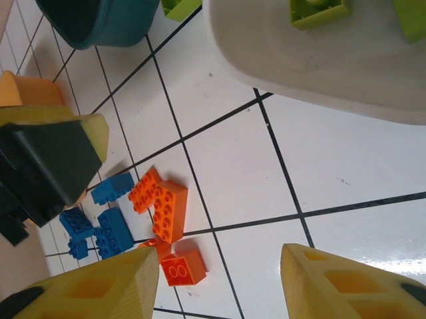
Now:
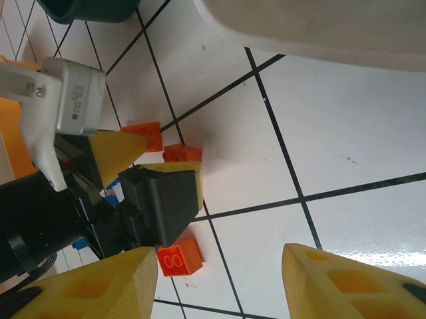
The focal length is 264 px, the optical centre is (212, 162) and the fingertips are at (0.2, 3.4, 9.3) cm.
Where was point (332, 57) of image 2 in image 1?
[330, 105]
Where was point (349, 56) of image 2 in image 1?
[345, 104]
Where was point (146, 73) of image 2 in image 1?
[153, 93]
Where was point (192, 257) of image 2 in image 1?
[196, 268]
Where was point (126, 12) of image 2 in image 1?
[137, 38]
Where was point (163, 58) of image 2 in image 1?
[171, 81]
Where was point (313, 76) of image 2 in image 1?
[313, 110]
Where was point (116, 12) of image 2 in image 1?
[128, 38]
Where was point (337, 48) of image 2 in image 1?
[334, 98]
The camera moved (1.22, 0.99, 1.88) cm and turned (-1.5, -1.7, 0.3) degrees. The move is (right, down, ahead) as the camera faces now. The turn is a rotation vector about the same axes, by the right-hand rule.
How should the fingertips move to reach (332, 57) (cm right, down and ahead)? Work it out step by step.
Match in image 1: (330, 105)
Lens distortion: small
Without the rotation = (330, 105) rotated by (1.5, 1.7, -0.3) degrees = (340, 96)
Disparity in y = 96 − 57 = 39 px
Pixels from centre = 96 − 162 = -66 px
Depth = (focal length × move down − pixels from centre × move ahead) / disparity = (264 × 0.99 − (-66) × 1.88) / 39 = (261.36 − (-124.08)) / 39 = 385.44 / 39 = 9.9 cm
Right of the camera = (x − centre x) × depth / focal length = (332 − 212) × 9.9 / 264 = 4.5 cm
Down from the camera = (y − centre y) × depth / focal length = (57 − 162) × 9.9 / 264 = -3.9 cm
Offset = (right, down, depth) − fingertips = (4.5, -3.9, 9.9) − (0.2, 3.4, 9.3) = (4.3, -7.3, 0.6) cm
If I closed now, would that point be between the fingertips? no
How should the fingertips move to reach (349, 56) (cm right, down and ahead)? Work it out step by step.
Match in image 1: (345, 104)
Lens distortion: small
Without the rotation = (345, 104) rotated by (1.5, 1.7, -0.3) degrees = (356, 95)
Disparity in y = 95 − 56 = 39 px
Pixels from centre = 95 − 162 = -67 px
Depth = (focal length × move down − pixels from centre × move ahead) / disparity = (264 × 0.99 − (-67) × 1.88) / 39 = (261.36 − (-125.96)) / 39 = 387.32 / 39 = 9.9 cm
Right of the camera = (x − centre x) × depth / focal length = (349 − 212) × 9.9 / 264 = 5.1 cm
Down from the camera = (y − centre y) × depth / focal length = (56 − 162) × 9.9 / 264 = -4.0 cm
Offset = (right, down, depth) − fingertips = (5.1, -4.0, 9.9) − (0.2, 3.4, 9.3) = (4.9, -7.4, 0.6) cm
If I closed now, would that point be between the fingertips? no
